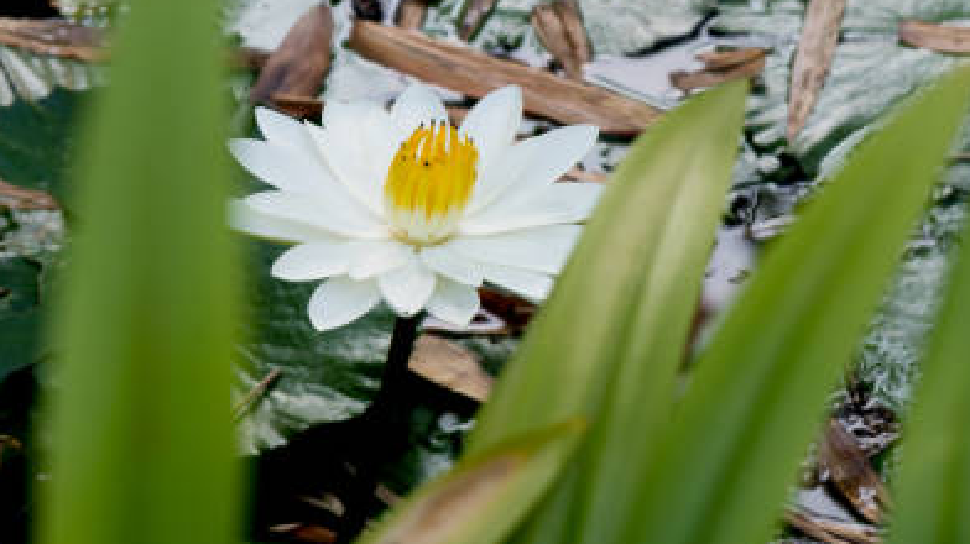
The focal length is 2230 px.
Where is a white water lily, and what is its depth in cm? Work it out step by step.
Location: (414, 204)
Opposite edges: (236, 204), (592, 204)
Apparent size = 592 - 236 = 356 px
Actual size ≈ 10.4 cm
Depth = focal length * actual size / apparent size = 2230 * 10.4 / 356 = 65.1 cm
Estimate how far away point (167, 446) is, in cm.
45.8
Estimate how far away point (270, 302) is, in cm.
74.7
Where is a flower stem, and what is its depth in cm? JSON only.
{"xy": [379, 433], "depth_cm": 64.7}
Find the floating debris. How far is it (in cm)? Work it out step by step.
Location: (498, 75)
Opposite edges: (350, 35), (652, 122)
Apparent size = sqrt((652 - 350)^2 + (122 - 35)^2) = 314 px
Actual size ≈ 12.3 cm
Depth = focal length * actual size / apparent size = 2230 * 12.3 / 314 = 87.4 cm
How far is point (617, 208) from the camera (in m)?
0.548
